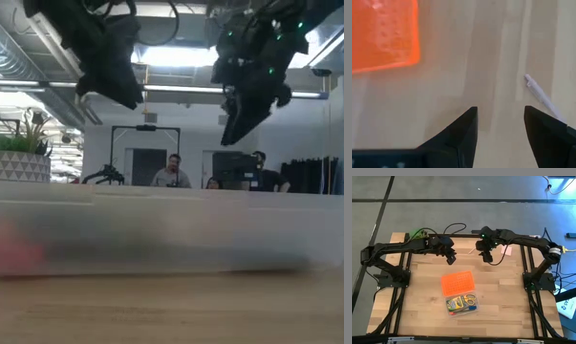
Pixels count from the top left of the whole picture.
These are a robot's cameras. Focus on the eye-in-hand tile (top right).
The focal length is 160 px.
Input: The pencil located at 542,96 sideways from the fingers: how far?
A: right 0.08m B: left 0.08m
Output: A
Input: Teleop check — nudging the hand 0.06m forward, would it still be short of the pencil located at 542,96?
A: Yes B: No
Output: A
